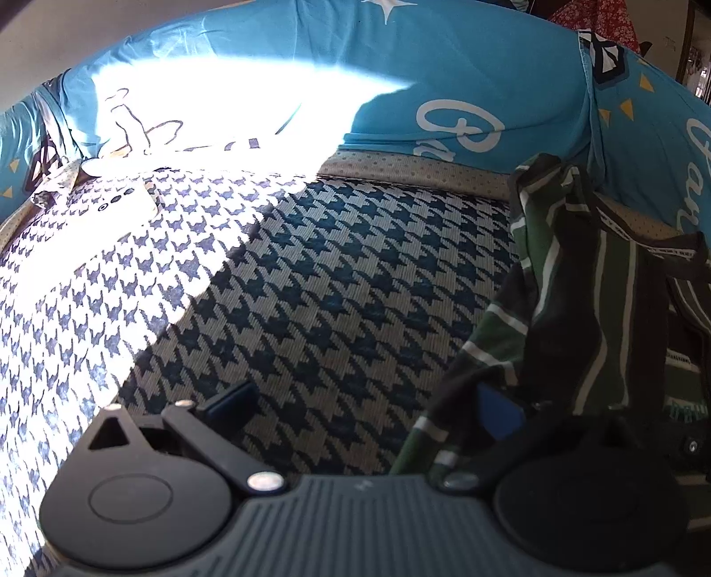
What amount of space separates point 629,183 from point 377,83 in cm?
26.2

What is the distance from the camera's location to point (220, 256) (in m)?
0.208

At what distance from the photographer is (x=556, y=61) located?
19.5 cm

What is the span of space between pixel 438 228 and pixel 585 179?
0.480ft

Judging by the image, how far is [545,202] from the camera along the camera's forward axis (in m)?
0.202

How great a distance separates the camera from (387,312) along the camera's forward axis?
0.185 m

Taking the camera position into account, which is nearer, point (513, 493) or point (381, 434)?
point (513, 493)

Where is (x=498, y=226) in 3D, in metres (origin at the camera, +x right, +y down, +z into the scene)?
(0.102, -0.061, 0.231)

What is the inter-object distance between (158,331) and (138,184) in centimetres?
20.5

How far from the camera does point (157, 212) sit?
0.791 feet

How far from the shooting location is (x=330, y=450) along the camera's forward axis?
0.141m

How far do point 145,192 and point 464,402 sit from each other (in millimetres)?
313

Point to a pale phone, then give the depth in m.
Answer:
(102,209), 0.237 m

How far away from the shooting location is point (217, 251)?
0.688ft

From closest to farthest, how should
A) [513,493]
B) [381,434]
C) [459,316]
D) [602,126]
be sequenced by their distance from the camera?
[513,493]
[381,434]
[459,316]
[602,126]

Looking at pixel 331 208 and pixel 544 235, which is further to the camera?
pixel 331 208

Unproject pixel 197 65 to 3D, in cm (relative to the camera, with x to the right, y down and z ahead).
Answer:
(-17.6, -25.4, 24.8)

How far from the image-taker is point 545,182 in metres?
0.209
